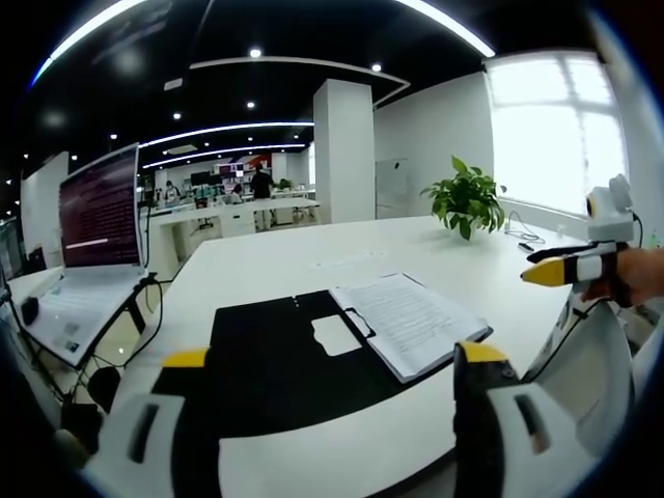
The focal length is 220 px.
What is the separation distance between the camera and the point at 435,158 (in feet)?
9.132

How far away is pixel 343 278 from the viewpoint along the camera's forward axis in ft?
1.915

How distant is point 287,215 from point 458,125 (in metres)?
4.140

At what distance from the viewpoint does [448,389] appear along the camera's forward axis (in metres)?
0.222

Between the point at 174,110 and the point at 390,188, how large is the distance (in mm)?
4502

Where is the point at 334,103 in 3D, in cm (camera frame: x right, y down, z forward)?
(0.3, -205.5, 259.8)

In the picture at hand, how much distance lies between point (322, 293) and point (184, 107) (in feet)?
15.312

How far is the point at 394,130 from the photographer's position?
3.505m

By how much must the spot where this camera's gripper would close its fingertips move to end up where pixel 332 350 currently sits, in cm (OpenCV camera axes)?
(-0.7, 10.5, 20.8)

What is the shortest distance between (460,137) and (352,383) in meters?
3.100

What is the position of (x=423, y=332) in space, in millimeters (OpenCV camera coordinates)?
(154, 145, 333)

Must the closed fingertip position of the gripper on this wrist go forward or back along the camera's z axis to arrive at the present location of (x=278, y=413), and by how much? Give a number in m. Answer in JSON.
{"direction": "forward", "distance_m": 0.092}

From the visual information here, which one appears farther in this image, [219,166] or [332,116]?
[219,166]

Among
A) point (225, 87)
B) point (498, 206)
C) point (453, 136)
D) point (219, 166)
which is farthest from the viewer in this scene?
point (219, 166)

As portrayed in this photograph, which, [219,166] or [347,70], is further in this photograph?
[219,166]

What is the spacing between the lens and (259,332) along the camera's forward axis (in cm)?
36.8

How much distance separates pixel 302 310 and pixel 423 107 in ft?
11.904

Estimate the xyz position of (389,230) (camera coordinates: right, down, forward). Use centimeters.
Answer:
(28.6, -9.1, 110.4)

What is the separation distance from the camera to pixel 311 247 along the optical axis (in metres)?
0.869

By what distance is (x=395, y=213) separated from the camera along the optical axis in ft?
12.524

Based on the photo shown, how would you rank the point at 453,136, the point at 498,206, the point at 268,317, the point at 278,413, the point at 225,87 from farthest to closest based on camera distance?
1. the point at 225,87
2. the point at 453,136
3. the point at 498,206
4. the point at 268,317
5. the point at 278,413

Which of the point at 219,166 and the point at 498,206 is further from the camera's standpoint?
the point at 219,166

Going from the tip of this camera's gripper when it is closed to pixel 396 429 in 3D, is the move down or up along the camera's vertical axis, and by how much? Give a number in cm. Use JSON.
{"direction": "down", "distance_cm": 15.1}

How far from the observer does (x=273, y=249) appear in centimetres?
85.1

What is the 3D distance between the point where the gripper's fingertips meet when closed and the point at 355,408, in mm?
175

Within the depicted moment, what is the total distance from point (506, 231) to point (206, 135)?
22.132 ft

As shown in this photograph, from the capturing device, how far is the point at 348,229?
1.150m
